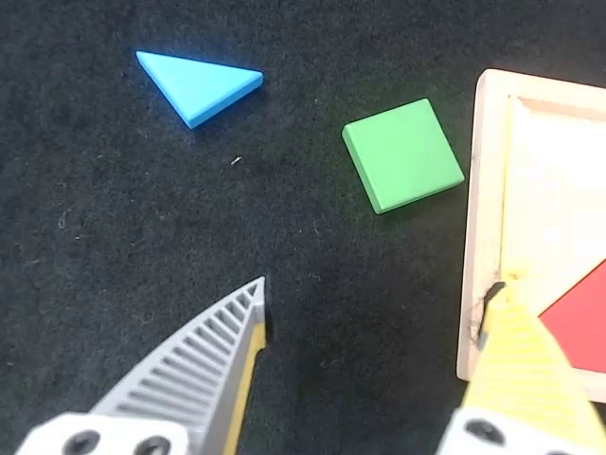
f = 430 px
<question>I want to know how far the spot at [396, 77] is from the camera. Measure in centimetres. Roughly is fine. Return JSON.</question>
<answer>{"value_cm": 18}</answer>
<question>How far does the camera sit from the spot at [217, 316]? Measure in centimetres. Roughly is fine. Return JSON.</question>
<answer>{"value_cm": 12}</answer>
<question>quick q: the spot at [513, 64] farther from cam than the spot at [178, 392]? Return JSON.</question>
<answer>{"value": true}</answer>
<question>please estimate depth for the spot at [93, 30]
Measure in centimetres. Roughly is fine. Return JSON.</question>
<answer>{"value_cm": 17}</answer>
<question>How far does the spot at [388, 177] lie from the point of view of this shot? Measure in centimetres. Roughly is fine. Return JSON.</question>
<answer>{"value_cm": 16}</answer>
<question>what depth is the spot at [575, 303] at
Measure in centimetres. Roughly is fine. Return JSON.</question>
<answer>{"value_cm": 16}</answer>
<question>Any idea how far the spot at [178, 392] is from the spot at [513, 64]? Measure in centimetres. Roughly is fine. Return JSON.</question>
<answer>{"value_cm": 18}</answer>
